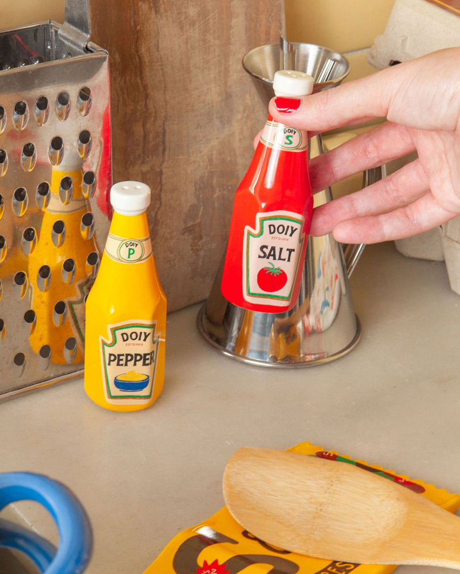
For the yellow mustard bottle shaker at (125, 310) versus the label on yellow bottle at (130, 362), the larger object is the yellow mustard bottle shaker.
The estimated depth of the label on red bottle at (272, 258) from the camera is 0.55 m.
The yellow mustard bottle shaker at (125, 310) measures 0.04 m across.
